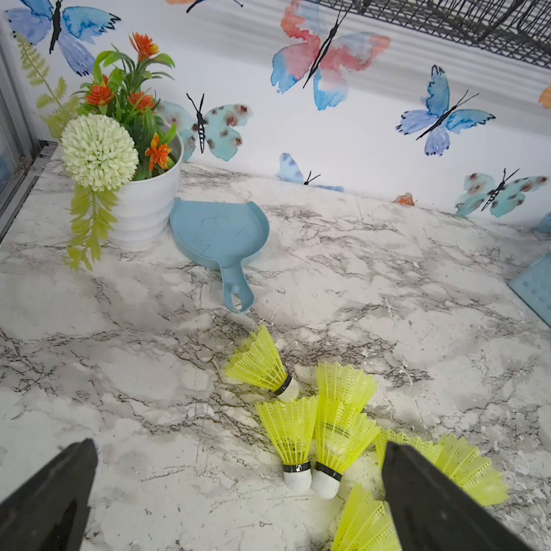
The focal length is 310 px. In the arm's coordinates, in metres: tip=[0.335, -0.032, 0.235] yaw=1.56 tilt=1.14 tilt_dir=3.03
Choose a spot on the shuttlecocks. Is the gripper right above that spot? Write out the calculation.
Shuttlecocks: at (293, 429)
Spot straight below the gripper: (184, 507)
Error right in the picture ≈ 0.093 m
Error up in the picture ≈ 0.054 m
Picture right, in the arm's axes = (cos(yaw), sin(yaw)) = (cos(1.56), sin(1.56)) = (0.011, 1.000)
Picture up, in the arm's axes = (-sin(yaw), cos(yaw)) = (-1.000, 0.011)
Move = error right × picture right + error up × picture up = 0.093 × (0.011, 1.000) + 0.054 × (-1.000, 0.011) = (-0.053, 0.094) m
Target = tip + move = (0.335, -0.032) + (-0.053, 0.094) = (0.282, 0.062) m
Distance to move = √((-0.053)² + 0.094²) = 0.108 m
Lined up (within 0.02 m)? 0.108 ≥ 0.02, so no
